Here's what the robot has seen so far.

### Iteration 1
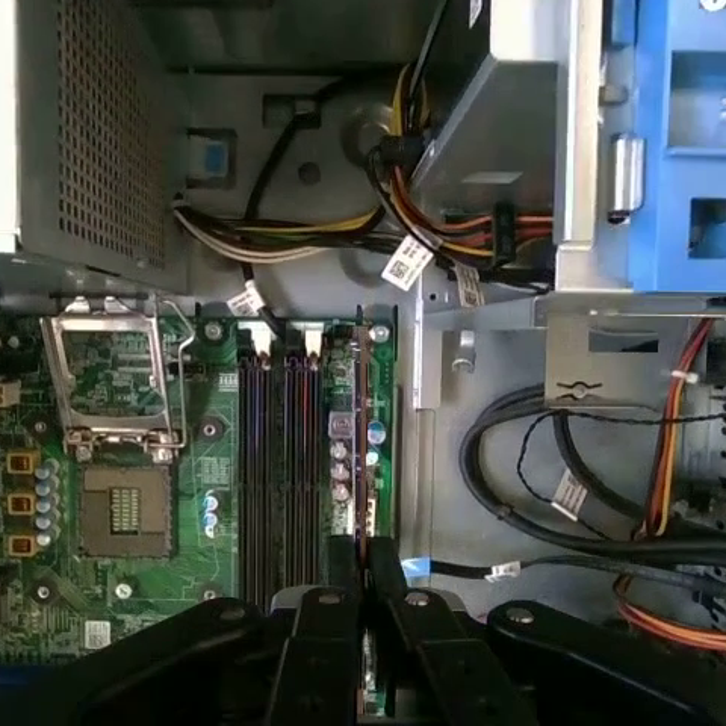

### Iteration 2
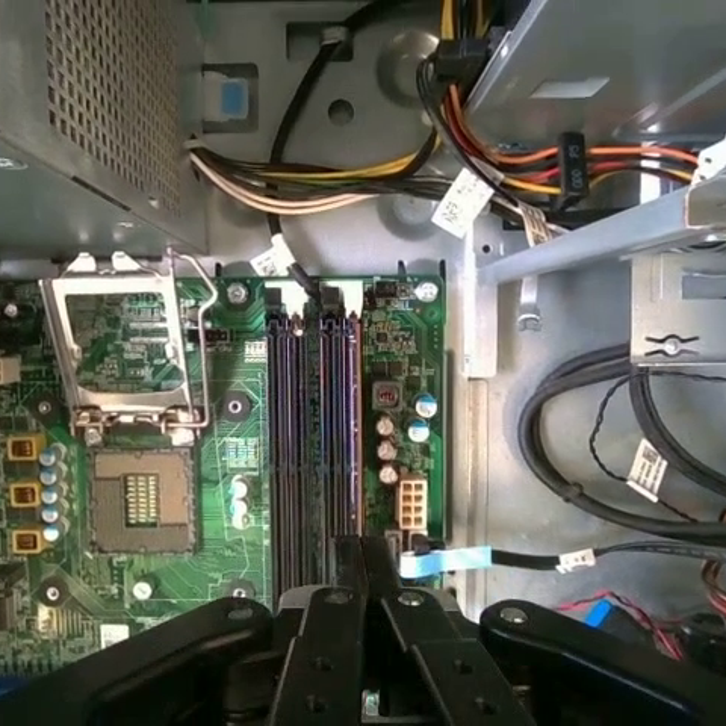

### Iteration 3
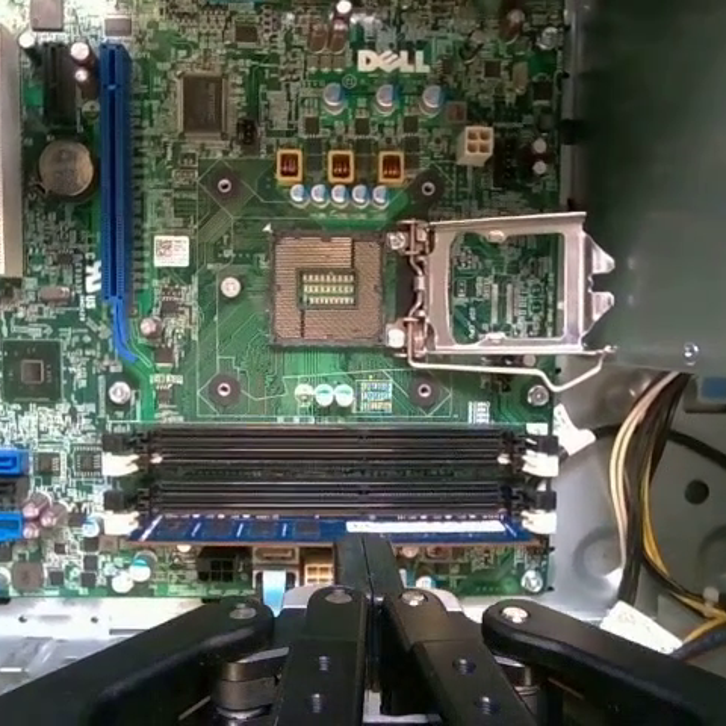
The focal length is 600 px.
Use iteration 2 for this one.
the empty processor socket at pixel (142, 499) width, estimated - 3.8 cm.
